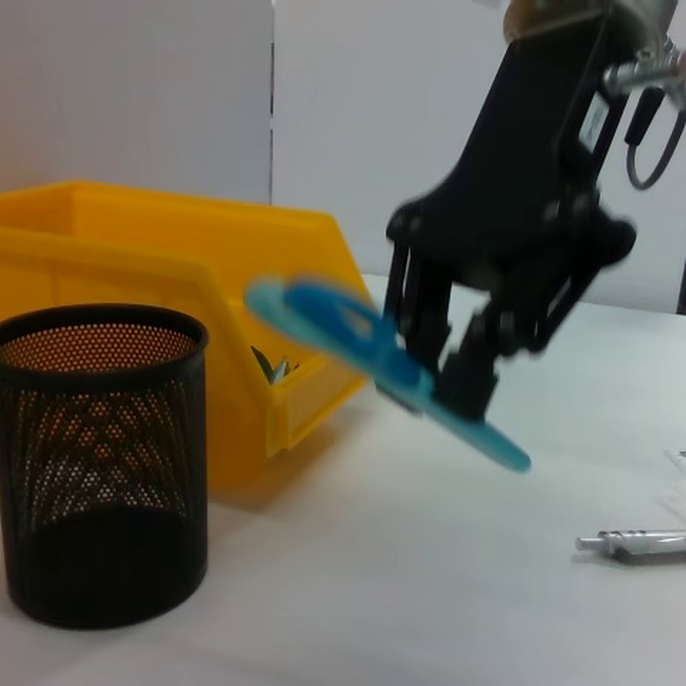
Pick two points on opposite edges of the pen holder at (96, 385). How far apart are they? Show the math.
Real span ≈ 12.9 cm
Edge pixels: (92, 306), (92, 628)
Apparent span = 628 - 306 = 322 px
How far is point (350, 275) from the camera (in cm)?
50.4
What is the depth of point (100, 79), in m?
0.58
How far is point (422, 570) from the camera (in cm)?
37.6
